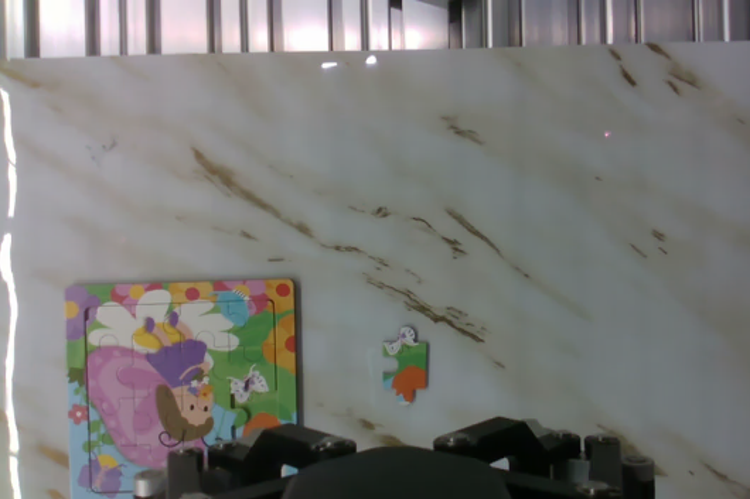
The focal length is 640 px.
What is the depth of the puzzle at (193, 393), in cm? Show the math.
Actual size ≈ 14.5 cm
Edge pixels: (69, 397), (294, 390)
Size in the image = √((294 - 69)² + (397 - 390)²) = 225 px
Depth = focal length × actual size / size in the image = 640 × 14.5 / 225 = 41.2 cm
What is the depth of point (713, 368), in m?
0.43
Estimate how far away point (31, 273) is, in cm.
41.8
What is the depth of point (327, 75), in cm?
42.2
